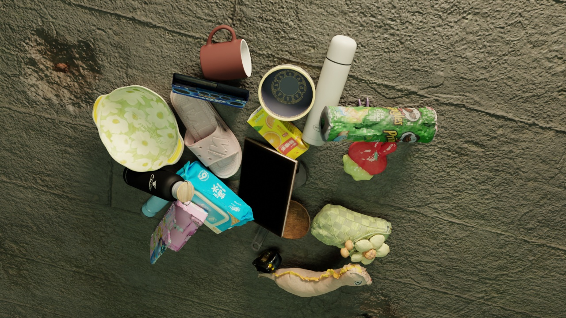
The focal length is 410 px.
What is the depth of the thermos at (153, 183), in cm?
90.0
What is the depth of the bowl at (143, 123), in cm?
89.2
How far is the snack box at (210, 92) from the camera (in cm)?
81.8
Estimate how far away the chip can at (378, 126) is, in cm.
79.9
